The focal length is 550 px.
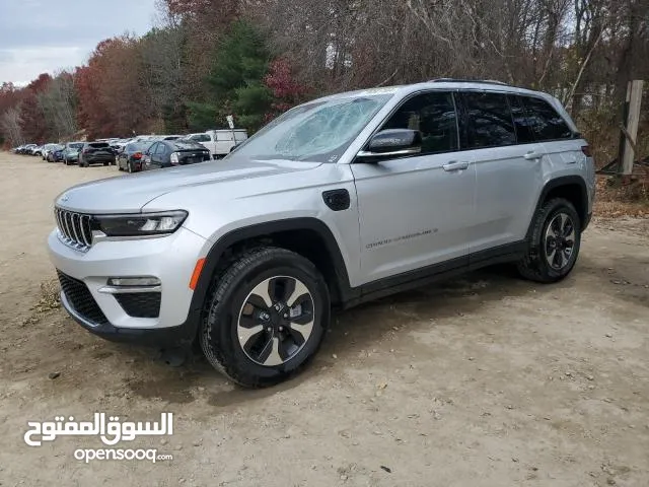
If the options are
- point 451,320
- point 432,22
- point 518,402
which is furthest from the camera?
point 432,22

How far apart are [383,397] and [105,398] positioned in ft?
5.45

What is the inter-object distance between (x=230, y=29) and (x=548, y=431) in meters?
37.9

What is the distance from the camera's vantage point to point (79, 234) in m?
3.27

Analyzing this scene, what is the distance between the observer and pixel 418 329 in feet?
13.6

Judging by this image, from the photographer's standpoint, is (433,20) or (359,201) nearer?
(359,201)

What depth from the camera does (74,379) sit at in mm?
3539

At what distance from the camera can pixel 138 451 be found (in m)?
2.76

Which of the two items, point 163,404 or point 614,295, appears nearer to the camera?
point 163,404

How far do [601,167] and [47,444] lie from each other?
479 inches

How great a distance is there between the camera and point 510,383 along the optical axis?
3287 millimetres

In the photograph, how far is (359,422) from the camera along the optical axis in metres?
2.93

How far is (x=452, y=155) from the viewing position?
13.5 ft

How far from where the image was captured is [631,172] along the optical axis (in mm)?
10195

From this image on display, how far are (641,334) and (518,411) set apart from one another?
159cm

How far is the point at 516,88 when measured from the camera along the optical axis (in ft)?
15.9

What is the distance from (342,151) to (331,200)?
40 cm

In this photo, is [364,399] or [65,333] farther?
[65,333]

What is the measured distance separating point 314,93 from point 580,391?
20.7m

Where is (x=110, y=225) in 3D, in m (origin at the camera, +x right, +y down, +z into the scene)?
(-1.18, -0.10, 3.01)

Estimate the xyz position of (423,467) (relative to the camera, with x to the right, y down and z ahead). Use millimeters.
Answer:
(461, 1044, 2555)

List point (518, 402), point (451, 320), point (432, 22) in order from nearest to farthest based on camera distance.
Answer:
point (518, 402)
point (451, 320)
point (432, 22)

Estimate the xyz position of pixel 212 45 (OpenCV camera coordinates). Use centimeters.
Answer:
(-849, -1502, 4147)
